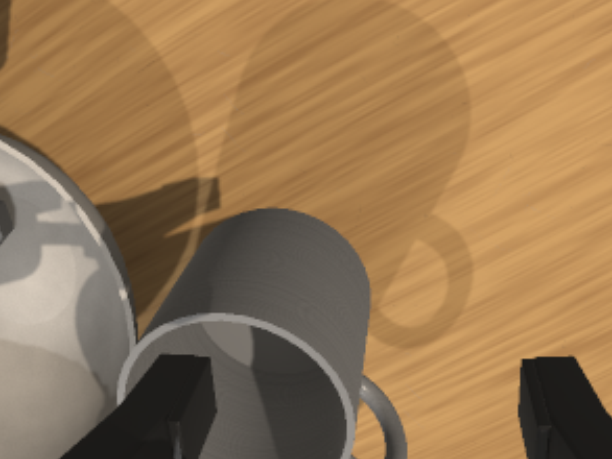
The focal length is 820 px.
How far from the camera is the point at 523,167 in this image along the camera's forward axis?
0.36 meters

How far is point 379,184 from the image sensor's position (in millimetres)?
376

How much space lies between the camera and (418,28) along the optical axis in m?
0.35

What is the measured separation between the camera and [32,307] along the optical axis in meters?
0.42

